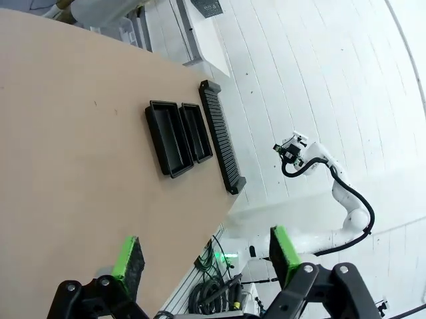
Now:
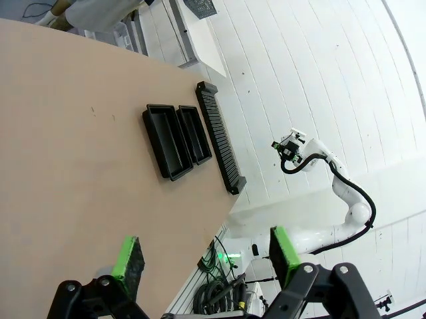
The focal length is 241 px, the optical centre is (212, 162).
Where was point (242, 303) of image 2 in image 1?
[237, 303]
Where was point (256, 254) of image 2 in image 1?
[253, 255]
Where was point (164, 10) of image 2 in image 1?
[170, 8]
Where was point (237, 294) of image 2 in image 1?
[233, 294]
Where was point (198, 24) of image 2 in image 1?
[203, 22]
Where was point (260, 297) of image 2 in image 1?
[255, 298]
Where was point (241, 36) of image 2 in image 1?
[247, 36]
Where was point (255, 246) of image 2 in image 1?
[252, 248]
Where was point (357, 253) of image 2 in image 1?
[355, 258]
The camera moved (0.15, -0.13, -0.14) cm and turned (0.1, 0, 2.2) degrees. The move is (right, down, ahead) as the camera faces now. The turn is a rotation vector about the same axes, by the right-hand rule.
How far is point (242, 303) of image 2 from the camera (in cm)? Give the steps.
Same point in image 1: (237, 303)
Lens distortion: too large to triangulate
Estimated depth ≈ 106.3 cm
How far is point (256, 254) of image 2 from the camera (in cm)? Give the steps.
Same point in image 1: (253, 255)
Lens distortion: too large to triangulate
Estimated depth ≈ 101.3 cm
